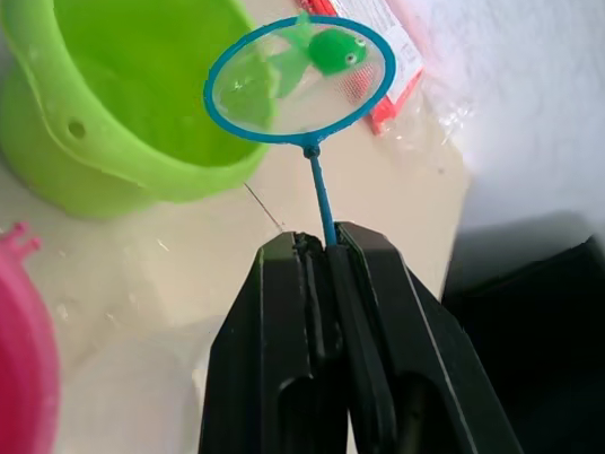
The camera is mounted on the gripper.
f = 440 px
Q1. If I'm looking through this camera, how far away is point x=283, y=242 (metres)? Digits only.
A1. 0.083

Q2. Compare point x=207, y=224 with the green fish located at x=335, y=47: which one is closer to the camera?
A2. green fish located at x=335, y=47

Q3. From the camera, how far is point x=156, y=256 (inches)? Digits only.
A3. 10.2

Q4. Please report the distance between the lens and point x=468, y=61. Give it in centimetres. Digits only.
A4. 63.0

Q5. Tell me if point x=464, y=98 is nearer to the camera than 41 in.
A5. Yes.

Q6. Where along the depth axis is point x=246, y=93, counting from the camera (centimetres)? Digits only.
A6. 17.9

